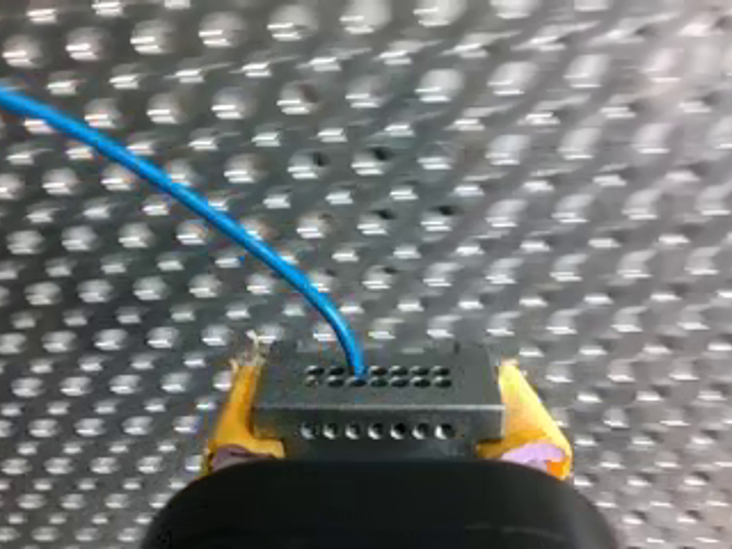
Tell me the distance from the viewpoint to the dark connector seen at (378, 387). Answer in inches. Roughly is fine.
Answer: The dark connector seen at (378, 387) sits about 5 in away.
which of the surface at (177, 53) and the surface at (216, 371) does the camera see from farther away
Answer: The surface at (216, 371) lies farther out.
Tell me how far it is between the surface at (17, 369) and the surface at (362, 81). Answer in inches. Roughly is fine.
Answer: Just about 7 in.
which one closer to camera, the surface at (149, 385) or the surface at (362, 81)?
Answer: Going with the surface at (362, 81).
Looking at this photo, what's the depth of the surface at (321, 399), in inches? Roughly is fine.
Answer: About 5 in from the camera.
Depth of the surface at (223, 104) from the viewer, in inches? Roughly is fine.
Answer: 8 in, roughly.
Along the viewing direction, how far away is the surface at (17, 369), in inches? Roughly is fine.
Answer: Close to 10 in.
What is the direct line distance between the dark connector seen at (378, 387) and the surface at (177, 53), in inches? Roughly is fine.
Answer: Straight line: 5 in.
